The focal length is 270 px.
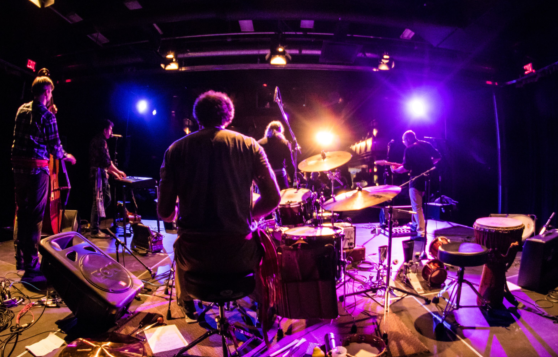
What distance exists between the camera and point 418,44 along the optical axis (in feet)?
21.0

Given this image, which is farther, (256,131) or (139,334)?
(256,131)

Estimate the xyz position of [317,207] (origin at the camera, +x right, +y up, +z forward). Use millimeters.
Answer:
(546, -412, 3855)

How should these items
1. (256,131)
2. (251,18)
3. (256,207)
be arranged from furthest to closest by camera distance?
(256,131)
(251,18)
(256,207)

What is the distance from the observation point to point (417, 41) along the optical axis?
6.37 meters

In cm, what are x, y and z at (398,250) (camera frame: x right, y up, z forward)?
(210, -126, 478)

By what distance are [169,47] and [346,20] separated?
393cm

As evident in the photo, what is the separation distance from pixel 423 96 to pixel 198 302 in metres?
8.35

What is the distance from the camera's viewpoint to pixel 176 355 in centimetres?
201

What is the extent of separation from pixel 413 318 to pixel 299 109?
696cm

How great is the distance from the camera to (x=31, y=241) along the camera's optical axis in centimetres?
345

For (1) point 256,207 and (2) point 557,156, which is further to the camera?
(2) point 557,156

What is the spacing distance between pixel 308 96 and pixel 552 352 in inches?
284

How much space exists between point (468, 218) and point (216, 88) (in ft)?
26.0

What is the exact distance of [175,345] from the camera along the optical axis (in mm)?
2235

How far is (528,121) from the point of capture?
244 inches

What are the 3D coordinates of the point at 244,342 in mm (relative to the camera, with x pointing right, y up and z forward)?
(-283, -1359, 2250)

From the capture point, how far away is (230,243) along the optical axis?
1.64 meters

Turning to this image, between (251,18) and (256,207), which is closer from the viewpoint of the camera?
(256,207)

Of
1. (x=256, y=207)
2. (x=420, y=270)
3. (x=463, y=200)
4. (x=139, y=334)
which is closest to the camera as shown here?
(x=256, y=207)

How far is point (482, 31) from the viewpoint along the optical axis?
17.9ft

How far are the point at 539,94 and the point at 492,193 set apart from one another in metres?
2.52

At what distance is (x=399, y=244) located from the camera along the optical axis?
513 cm
